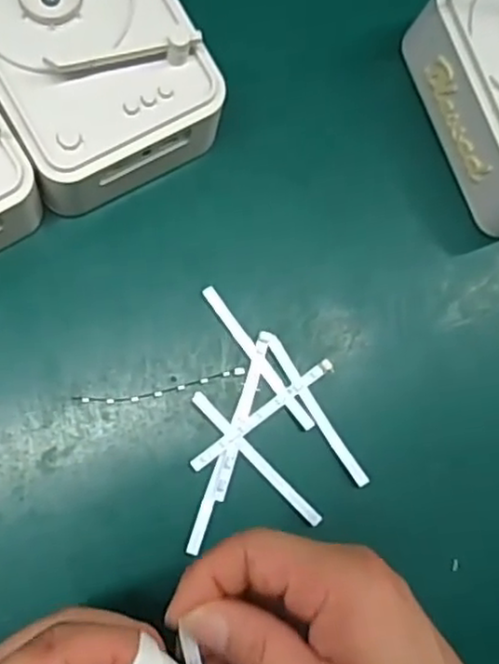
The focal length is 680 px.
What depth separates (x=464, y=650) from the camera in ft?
1.096

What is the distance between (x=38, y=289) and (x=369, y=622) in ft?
0.730

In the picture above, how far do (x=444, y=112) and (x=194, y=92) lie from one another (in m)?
0.138

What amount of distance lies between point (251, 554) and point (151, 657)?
0.051m

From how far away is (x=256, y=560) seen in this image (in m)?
0.240

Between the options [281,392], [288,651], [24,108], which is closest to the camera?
[288,651]

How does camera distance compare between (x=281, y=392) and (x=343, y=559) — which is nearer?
(x=343, y=559)

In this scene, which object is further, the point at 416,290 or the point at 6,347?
the point at 416,290

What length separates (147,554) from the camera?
1.075 feet

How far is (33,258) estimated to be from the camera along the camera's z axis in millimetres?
342

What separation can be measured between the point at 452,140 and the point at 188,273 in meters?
0.157

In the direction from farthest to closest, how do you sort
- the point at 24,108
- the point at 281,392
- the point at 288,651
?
the point at 281,392, the point at 24,108, the point at 288,651

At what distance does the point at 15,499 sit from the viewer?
31.7 cm

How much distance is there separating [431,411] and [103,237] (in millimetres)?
195

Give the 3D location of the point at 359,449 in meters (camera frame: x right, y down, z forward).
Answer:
(0.056, 0.062, 0.355)

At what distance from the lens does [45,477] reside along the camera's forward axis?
322 mm

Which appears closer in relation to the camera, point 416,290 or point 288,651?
point 288,651

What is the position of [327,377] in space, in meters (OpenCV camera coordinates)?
(0.039, 0.025, 0.360)

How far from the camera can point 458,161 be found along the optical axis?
38.9cm

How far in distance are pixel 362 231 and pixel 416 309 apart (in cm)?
5.1

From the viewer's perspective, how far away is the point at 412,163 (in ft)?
1.283

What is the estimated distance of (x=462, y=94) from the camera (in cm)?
37.1

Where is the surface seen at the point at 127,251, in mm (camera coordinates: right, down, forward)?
(-63, -40, 351)
